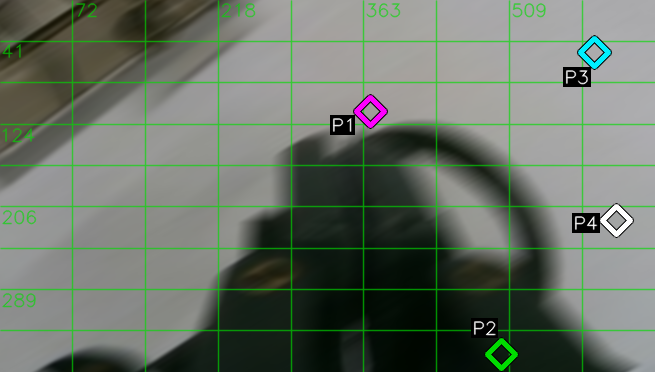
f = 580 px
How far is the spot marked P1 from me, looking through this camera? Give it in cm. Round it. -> about 17 cm
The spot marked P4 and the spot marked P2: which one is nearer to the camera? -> the spot marked P2
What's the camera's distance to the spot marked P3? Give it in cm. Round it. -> about 19 cm
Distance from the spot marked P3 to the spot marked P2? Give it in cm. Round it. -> about 16 cm
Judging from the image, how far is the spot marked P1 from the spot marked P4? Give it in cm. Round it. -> about 7 cm
